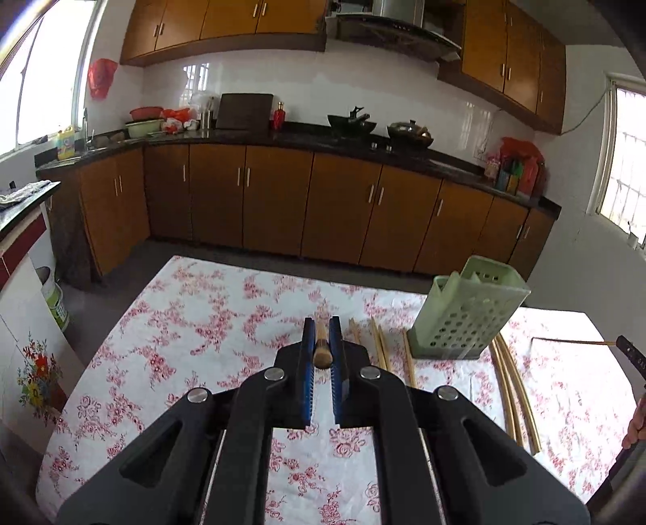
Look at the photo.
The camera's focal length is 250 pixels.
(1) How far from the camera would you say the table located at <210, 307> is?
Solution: 0.33m
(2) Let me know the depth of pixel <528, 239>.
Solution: 1.41m
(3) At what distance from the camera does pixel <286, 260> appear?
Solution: 1.62m
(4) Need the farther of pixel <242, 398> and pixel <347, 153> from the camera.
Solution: pixel <347, 153>
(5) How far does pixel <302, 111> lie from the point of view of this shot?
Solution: 1.58m
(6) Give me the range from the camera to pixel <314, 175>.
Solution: 1.30m
